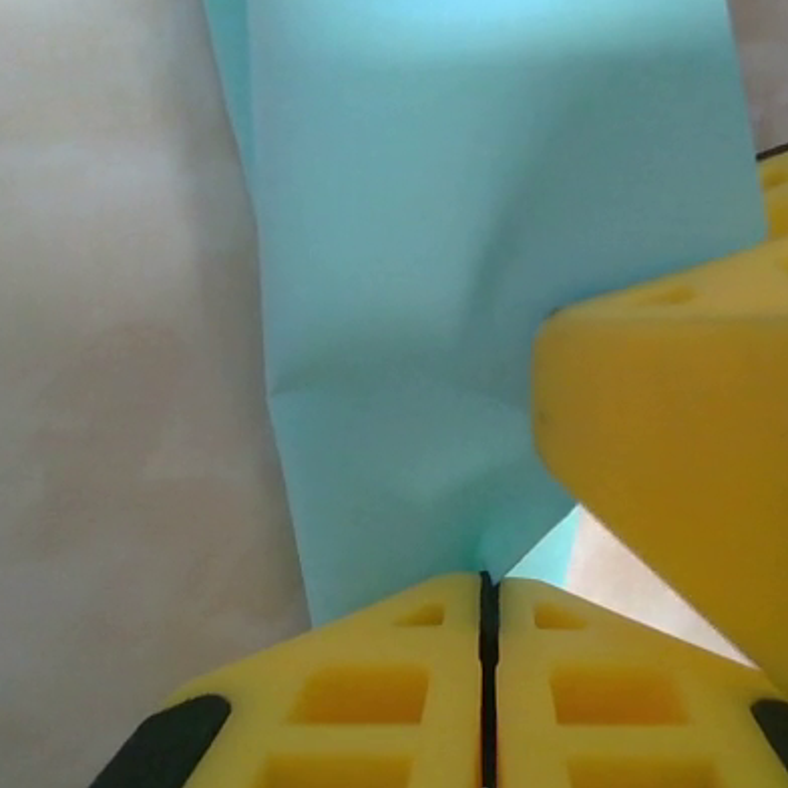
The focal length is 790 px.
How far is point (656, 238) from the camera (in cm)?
7.8
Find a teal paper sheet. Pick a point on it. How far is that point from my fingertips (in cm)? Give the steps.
Where the fingertips would meet: pixel (492, 617), depth ≈ 9.4 cm
Teal paper sheet: pixel (479, 65), depth ≈ 7.3 cm
Ahead = object depth − fingertip depth = 7.3 − 9.4 = -2.1 cm
Right of the fingertips ≈ -0.1 cm
Down from the fingertips ≈ -5.9 cm
Distance = √(ahead² + right² + down²) = √((-2.1)² + (-0.1)² + (-5.9)²) = 6.3 cm
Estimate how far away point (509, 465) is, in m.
0.09
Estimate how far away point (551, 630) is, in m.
0.08
